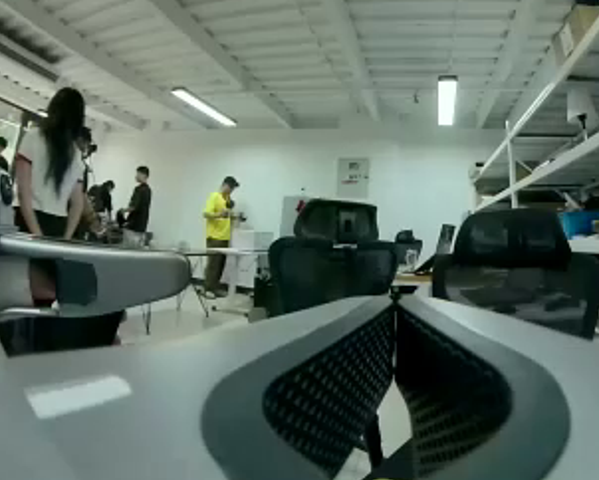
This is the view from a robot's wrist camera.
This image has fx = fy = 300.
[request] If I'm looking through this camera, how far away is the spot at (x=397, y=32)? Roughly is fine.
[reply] 2.0 m
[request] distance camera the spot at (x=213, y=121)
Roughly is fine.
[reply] 4.5 m
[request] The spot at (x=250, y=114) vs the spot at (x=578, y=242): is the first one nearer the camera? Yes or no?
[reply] No
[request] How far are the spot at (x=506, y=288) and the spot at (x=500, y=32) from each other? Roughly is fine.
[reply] 2.3 m
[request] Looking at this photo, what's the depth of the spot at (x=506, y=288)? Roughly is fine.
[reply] 0.7 m
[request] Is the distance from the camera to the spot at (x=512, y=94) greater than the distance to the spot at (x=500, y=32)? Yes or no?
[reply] Yes
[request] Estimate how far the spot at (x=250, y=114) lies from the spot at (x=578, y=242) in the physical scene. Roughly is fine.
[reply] 4.3 m
